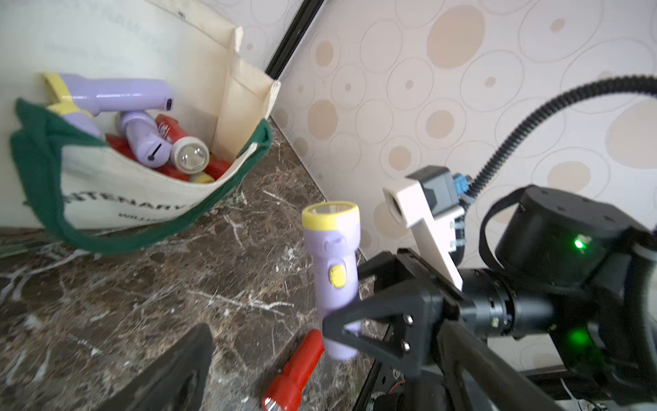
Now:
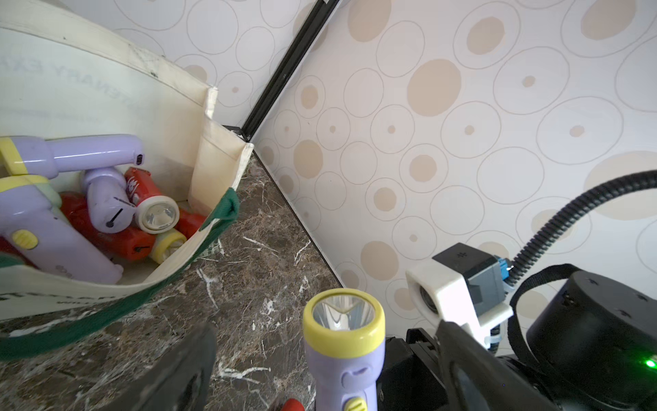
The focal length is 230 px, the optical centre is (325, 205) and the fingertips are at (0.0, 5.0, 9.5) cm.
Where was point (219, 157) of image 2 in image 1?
[246, 98]
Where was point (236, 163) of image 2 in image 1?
[264, 102]
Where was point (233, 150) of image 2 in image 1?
[261, 89]
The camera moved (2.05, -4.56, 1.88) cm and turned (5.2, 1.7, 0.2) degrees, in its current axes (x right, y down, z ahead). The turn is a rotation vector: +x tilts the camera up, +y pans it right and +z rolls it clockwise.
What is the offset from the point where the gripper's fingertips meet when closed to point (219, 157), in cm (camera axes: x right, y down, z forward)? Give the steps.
Same point in image 1: (246, 98)
Lens distortion: small, but non-square pixels can throw off triangulation
Estimated depth: about 29.0 cm
Right of the camera: about -13.4 cm
Down from the camera: about -5.6 cm
Offset = (right, down, depth) - fingertips = (-13.4, -5.6, 29.0) - (0.0, 5.0, 9.5) = (-13.4, -10.6, 19.5) cm
Would closing now pinch that exact spot? no
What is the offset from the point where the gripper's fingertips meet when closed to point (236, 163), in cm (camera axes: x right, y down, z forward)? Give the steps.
Same point in image 1: (264, 102)
Lens distortion: small, but non-square pixels can throw off triangulation
Estimated depth: about 27.5 cm
Right of the camera: about -10.6 cm
Down from the camera: about -4.7 cm
Offset = (right, down, depth) - fingertips = (-10.6, -4.7, 27.5) - (0.0, 5.0, 9.5) = (-10.6, -9.7, 18.0) cm
Would closing now pinch that exact spot? no
